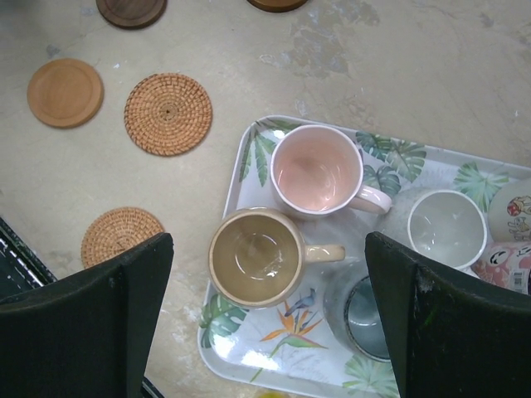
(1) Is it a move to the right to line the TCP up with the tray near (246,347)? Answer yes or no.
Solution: No
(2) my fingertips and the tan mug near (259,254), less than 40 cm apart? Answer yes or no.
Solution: Yes
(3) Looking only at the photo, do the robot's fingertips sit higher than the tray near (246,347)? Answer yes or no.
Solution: Yes
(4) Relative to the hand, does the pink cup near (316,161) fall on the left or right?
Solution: Right
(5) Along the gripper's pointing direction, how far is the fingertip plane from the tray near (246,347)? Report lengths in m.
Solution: About 0.022 m
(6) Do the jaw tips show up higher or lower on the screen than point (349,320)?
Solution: Higher
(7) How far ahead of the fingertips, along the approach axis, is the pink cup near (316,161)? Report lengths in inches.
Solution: About 7.7 in
